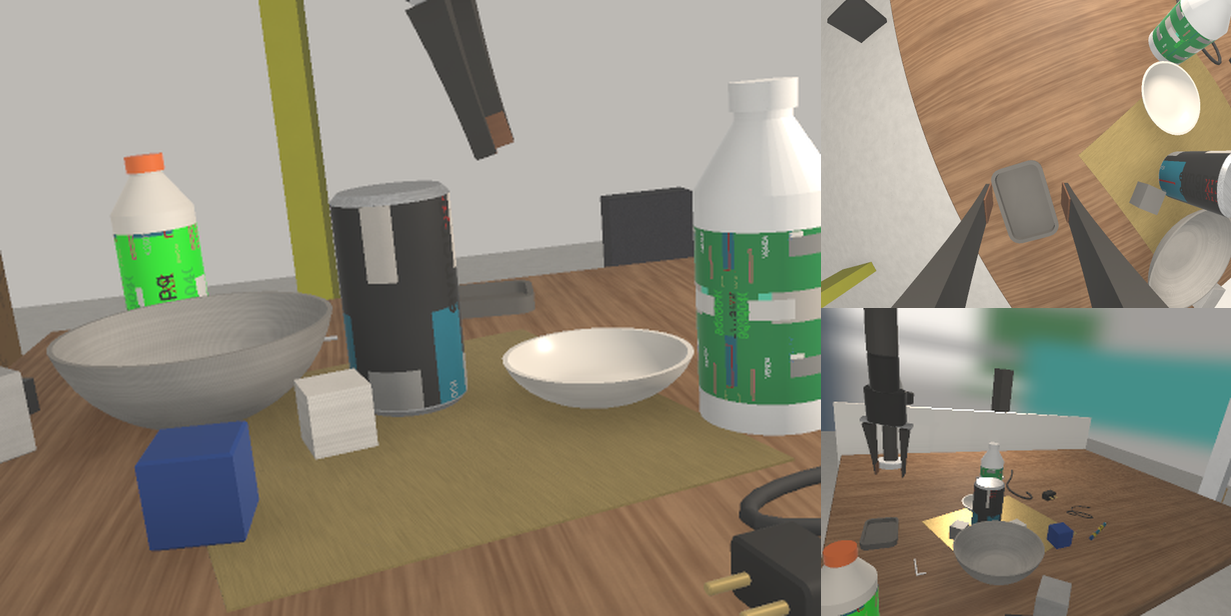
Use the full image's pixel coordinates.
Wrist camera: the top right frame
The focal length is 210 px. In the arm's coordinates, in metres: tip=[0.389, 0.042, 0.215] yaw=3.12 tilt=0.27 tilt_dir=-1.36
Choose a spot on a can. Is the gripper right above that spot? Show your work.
Can: at (1199, 179)
Spot straight below the gripper: (1032, 175)
Offset right in the picture ≈ 0.171 m
Offset up in the picture ≈ -0.001 m
Picture right, in the arm's axes = (cos(yaw), sin(yaw)) = (cos(3.12), sin(3.12)) = (-1.000, 0.022)
Picture up, in the arm's axes = (-sin(yaw), cos(yaw)) = (-0.022, -1.000)
Move = offset right * picture right + offset up * picture up = 0.171 * (-1.000, 0.022) + (-0.001) * (-0.022, -1.000) = (-0.171, 0.005) m
Target = tip + move = (0.389, 0.042) + (-0.171, 0.005) = (0.218, 0.047) m
Distance to move = sqrt((-0.171)^2 + 0.005^2) = 0.171 m
Lined up (within 0.02 m)? 0.171 >= 0.02, so no
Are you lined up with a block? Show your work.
Block: at (1147, 198)
Spot straight below the gripper: (1032, 175)
Offset right in the picture ≈ 0.140 m
Offset up in the picture ≈ -0.028 m
Picture right, in the arm's axes = (cos(yaw), sin(yaw)) = (cos(3.12), sin(3.12)) = (-1.000, 0.022)
Picture up, in the arm's axes = (-sin(yaw), cos(yaw)) = (-0.022, -1.000)
Move = offset right * picture right + offset up * picture up = 0.140 * (-1.000, 0.022) + (-0.028) * (-0.022, -1.000) = (-0.139, 0.031) m
Target = tip + move = (0.389, 0.042) + (-0.139, 0.031) = (0.250, 0.073) m
Distance to move = sqrt((-0.139)^2 + 0.031^2) = 0.142 m
Lined up (within 0.02 m)? 0.142 >= 0.02, so no
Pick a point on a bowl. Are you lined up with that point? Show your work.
Bowl: at (1171, 97)
Spot straight below the gripper: (1032, 175)
Offset right in the picture ≈ 0.199 m
Offset up in the picture ≈ 0.103 m
Picture right, in the arm's axes = (cos(yaw), sin(yaw)) = (cos(3.12), sin(3.12)) = (-1.000, 0.022)
Picture up, in the arm's axes = (-sin(yaw), cos(yaw)) = (-0.022, -1.000)
Move = offset right * picture right + offset up * picture up = 0.199 * (-1.000, 0.022) + 0.103 * (-0.022, -1.000) = (-0.201, -0.099) m
Target = tip + move = (0.389, 0.042) + (-0.201, -0.099) = (0.188, -0.057) m
Distance to move = sqrt((-0.201)^2 + (-0.099)^2) = 0.224 m
Lined up (within 0.02 m)? 0.224 >= 0.02, so no
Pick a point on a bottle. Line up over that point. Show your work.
Bottle: at (1189, 29)
Spot straight below the gripper: (1032, 175)
Offset right in the picture ≈ 0.185 m
Offset up in the picture ≈ 0.165 m
Picture right, in the arm's axes = (cos(yaw), sin(yaw)) = (cos(3.12), sin(3.12)) = (-1.000, 0.022)
Picture up, in the arm's axes = (-sin(yaw), cos(yaw)) = (-0.022, -1.000)
Move = offset right * picture right + offset up * picture up = 0.185 * (-1.000, 0.022) + 0.165 * (-0.022, -1.000) = (-0.189, -0.161) m
Target = tip + move = (0.389, 0.042) + (-0.189, -0.161) = (0.200, -0.119) m
Distance to move = sqrt((-0.189)^2 + (-0.161)^2) = 0.248 m
Lined up to begin with (within 0.02 m)? 0.248 >= 0.02, so no
